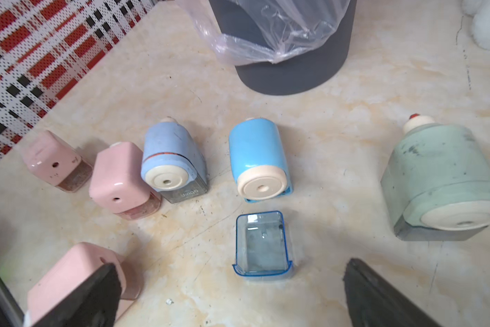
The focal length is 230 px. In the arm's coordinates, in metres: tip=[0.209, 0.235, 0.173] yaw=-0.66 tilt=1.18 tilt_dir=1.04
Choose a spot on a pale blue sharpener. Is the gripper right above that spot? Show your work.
Pale blue sharpener: at (260, 171)
Where the gripper would land: (283, 323)
Error right in the image ≈ 0.004 m
Error up in the image ≈ 0.103 m
Image right, in the arm's axes = (cos(yaw), sin(yaw)) = (cos(-0.66), sin(-0.66)) = (0.790, -0.613)
Image up, in the arm's axes = (-sin(yaw), cos(yaw)) = (0.613, 0.790)
Move = error right · image right + error up · image up = 0.004 · (0.790, -0.613) + 0.103 · (0.613, 0.790) = (0.066, 0.079) m
New position = tip + move = (0.209, 0.235) + (0.066, 0.079) = (0.275, 0.314) m
Distance to move = √(0.066² + 0.079²) = 0.103 m
Lined up (within 0.02 m)? 0.103 ≥ 0.02, so no
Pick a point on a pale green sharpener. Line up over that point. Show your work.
Pale green sharpener: at (446, 193)
Where the gripper would land: (283, 323)
Error right in the image ≈ 0.130 m
Error up in the image ≈ 0.059 m
Image right, in the arm's axes = (cos(yaw), sin(yaw)) = (cos(-0.66), sin(-0.66)) = (0.790, -0.613)
Image up, in the arm's axes = (-sin(yaw), cos(yaw)) = (0.613, 0.790)
Move = error right · image right + error up · image up = 0.130 · (0.790, -0.613) + 0.059 · (0.613, 0.790) = (0.139, -0.033) m
New position = tip + move = (0.209, 0.235) + (0.139, -0.033) = (0.348, 0.202) m
Distance to move = √(0.139² + (-0.033)²) = 0.143 m
Already lined up (within 0.02 m)? 0.143 ≥ 0.02, so no
